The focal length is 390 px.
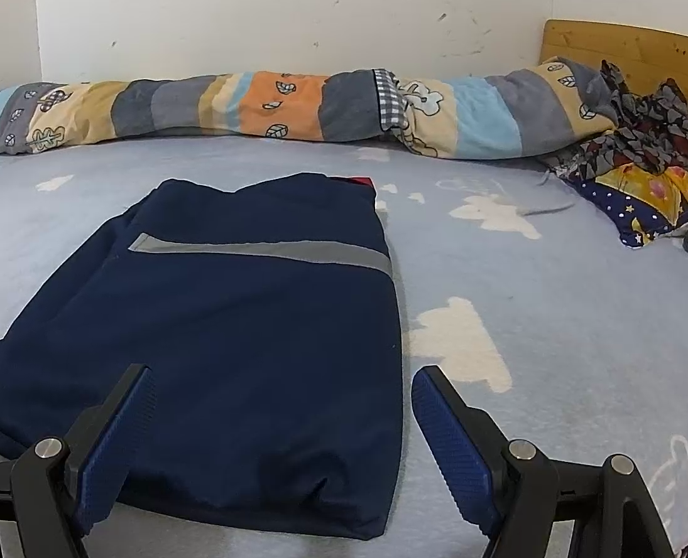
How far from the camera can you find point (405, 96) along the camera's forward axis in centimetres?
71.1

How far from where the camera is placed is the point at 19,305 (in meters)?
0.265

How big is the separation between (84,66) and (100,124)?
2.215ft

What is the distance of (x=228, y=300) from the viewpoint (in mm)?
247

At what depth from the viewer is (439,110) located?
707 mm

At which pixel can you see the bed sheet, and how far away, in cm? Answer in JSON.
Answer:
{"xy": [541, 334], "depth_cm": 30.0}

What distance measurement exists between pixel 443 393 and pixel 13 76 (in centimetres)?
159.3

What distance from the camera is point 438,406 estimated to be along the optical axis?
0.097 metres

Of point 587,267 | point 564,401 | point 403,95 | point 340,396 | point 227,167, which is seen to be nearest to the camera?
point 340,396

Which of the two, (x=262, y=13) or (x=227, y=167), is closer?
(x=227, y=167)

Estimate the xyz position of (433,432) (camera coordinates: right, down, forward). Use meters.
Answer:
(0.026, 0.042, 0.099)

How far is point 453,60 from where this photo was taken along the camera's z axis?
1.160 m

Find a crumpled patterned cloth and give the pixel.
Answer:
[654, 184]

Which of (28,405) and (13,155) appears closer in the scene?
(28,405)

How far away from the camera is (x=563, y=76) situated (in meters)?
0.651

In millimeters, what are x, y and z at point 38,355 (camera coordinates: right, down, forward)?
(-190, 52, 183)

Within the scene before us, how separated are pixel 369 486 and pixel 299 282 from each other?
0.145 m

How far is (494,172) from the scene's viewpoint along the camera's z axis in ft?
2.192

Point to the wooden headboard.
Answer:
[666, 64]

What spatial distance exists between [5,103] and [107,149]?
0.446m
